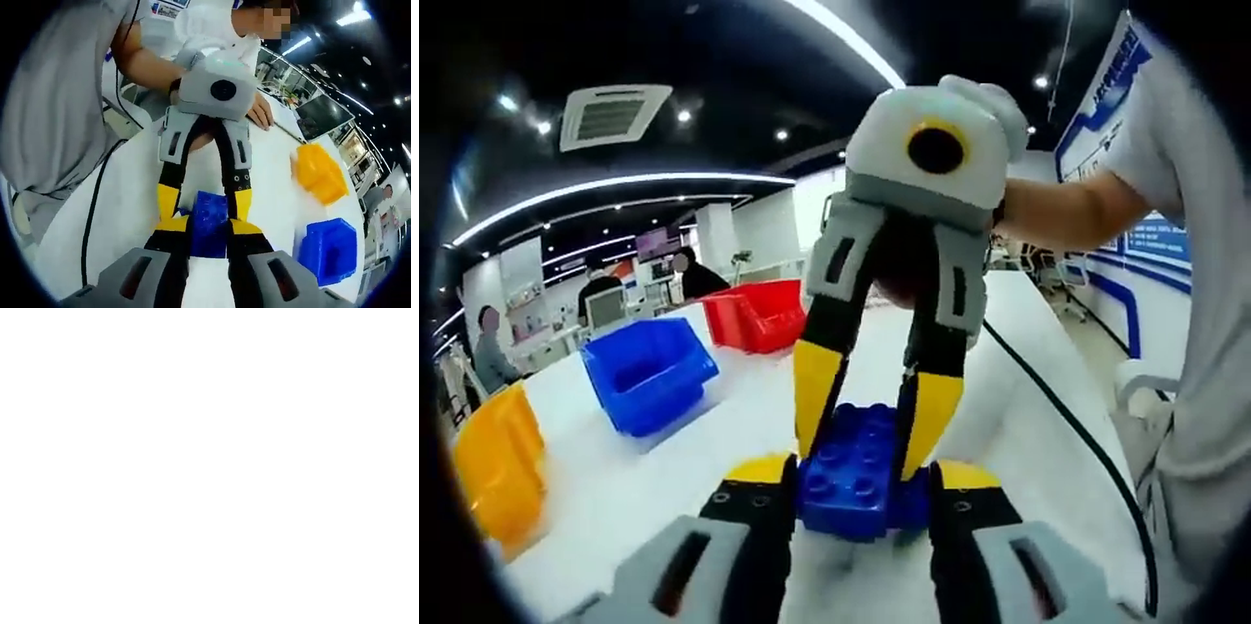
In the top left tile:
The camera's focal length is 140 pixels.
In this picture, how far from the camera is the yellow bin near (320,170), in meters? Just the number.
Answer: 0.218
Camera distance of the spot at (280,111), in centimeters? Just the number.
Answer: 54.1
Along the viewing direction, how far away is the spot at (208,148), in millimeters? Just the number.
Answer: 228
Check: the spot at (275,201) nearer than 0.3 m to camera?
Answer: yes
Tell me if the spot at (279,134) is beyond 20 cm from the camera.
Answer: yes
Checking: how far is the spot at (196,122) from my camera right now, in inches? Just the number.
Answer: 5.6
